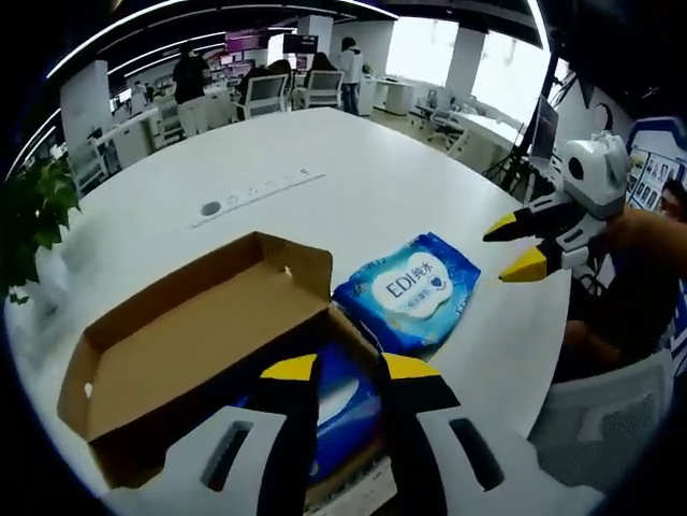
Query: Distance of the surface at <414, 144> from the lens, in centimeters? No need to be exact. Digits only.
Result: 67
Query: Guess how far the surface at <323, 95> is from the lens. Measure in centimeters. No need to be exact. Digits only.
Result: 248
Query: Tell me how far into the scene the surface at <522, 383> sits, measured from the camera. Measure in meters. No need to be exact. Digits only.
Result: 0.20
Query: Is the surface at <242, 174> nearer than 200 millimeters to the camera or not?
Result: No
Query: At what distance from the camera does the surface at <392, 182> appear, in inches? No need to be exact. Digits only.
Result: 18
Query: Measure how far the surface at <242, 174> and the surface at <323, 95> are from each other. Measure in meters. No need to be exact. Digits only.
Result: 2.85
